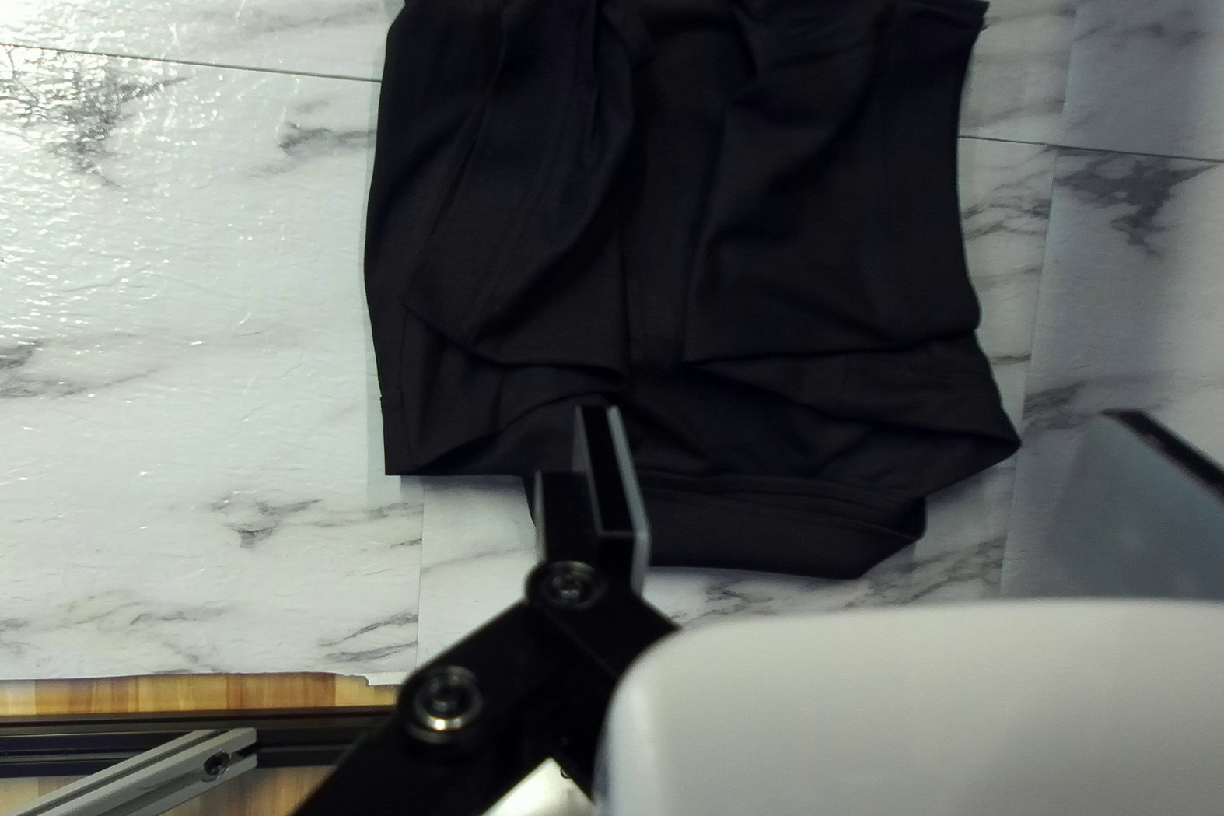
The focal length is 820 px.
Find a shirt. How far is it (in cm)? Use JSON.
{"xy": [742, 521], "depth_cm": 37.4}
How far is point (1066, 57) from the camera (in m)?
0.402
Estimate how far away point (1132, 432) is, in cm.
13.3
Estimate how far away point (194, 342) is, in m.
0.362
